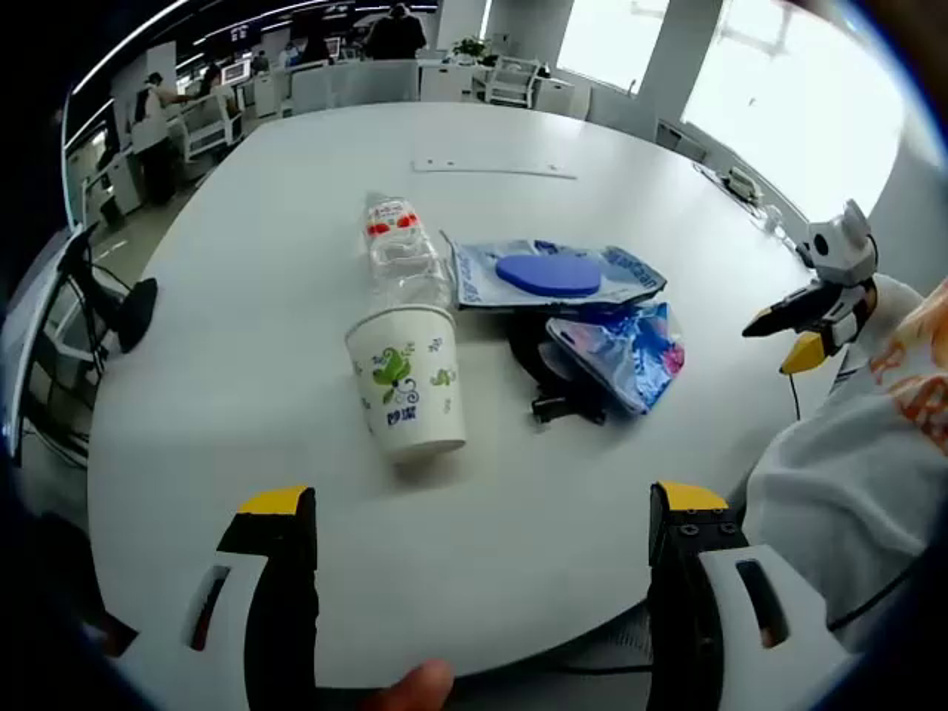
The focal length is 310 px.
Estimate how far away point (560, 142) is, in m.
0.635
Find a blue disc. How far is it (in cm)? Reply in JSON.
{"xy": [544, 274], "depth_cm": 27.8}
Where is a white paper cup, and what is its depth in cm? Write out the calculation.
Pixel: (403, 351)
Edges: (361, 395), (457, 370)
Size in pixels = √((457 − 361)² + (395 − 370)²) = 99 px
Actual size ≈ 5.8 cm
Distance from the camera = focal length × actual size ÷ size in pixels = 310 × 5.8 ÷ 99 = 18.2 cm
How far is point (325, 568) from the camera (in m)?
0.142
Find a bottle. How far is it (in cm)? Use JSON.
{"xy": [409, 270], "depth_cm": 22.8}
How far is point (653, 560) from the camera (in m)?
0.070
